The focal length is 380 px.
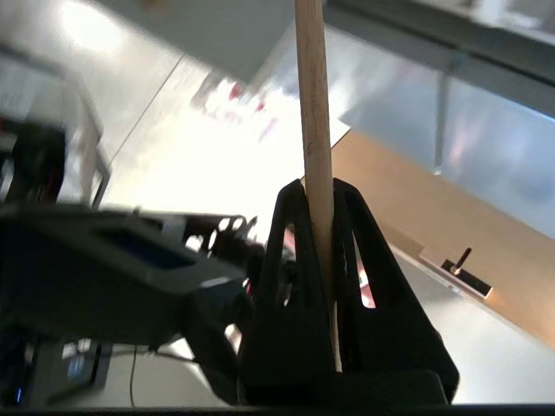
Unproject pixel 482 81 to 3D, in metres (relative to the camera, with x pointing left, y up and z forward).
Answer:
(-0.345, 0.213, 0.627)

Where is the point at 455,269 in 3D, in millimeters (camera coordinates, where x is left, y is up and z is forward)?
(-679, -235, 1419)

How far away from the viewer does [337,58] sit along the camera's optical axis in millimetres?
826

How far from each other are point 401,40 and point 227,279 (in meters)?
0.56

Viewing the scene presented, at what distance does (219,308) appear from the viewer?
1.240 feet

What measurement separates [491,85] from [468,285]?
0.99 meters

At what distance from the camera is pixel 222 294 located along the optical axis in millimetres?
394

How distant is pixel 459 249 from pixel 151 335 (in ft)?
4.42

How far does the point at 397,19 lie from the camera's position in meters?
0.70

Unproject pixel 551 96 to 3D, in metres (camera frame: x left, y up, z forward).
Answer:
(-0.428, 0.174, 0.578)

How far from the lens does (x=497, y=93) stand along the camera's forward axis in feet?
2.03

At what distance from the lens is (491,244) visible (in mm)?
1380

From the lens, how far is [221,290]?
39.7 centimetres

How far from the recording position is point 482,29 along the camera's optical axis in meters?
0.63

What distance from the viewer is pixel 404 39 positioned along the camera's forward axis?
0.69m
